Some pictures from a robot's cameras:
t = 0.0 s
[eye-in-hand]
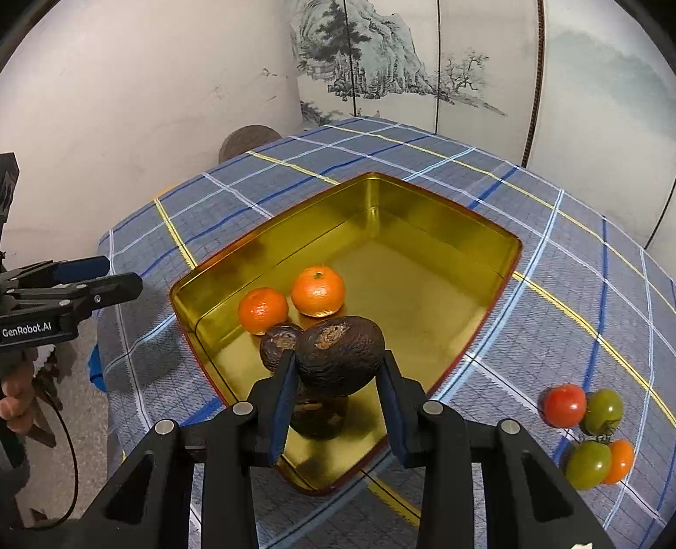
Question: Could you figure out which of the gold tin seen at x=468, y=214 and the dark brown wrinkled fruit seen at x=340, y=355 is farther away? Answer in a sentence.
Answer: The gold tin is deeper.

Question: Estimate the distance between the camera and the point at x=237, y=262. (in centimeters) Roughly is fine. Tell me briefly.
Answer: 21 cm or so.

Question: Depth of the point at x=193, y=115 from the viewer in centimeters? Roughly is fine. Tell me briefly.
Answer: 119 cm from the camera.

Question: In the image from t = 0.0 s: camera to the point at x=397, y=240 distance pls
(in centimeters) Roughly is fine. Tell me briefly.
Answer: 26 cm, roughly.

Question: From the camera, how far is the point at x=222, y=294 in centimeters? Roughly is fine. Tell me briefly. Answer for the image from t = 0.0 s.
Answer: Close to 21 cm.

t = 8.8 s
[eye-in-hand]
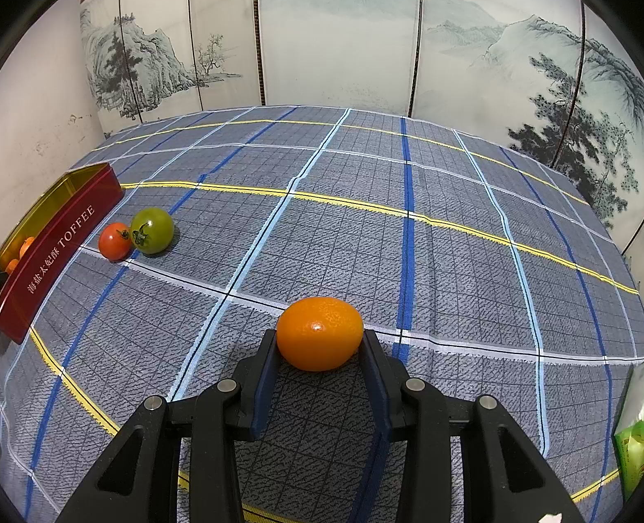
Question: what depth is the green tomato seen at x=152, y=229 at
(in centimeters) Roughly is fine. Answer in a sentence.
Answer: I'd estimate 15 cm.

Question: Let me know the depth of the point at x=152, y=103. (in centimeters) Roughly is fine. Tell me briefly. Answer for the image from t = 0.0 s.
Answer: 98 cm from the camera.

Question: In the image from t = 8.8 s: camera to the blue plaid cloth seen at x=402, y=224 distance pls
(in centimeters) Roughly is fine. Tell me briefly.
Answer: Depth: 19 cm.

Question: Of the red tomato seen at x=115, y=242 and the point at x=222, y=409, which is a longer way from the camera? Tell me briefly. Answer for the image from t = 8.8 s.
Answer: Farther: the red tomato seen at x=115, y=242

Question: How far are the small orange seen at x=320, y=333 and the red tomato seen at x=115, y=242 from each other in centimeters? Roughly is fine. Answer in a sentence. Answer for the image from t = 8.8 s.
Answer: My estimate is 18 cm.

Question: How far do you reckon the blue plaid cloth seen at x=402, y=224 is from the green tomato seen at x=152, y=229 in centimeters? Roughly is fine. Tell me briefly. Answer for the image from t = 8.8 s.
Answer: About 19 cm apart.

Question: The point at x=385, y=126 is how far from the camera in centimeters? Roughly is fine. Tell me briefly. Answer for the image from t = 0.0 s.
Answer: Close to 57 cm.

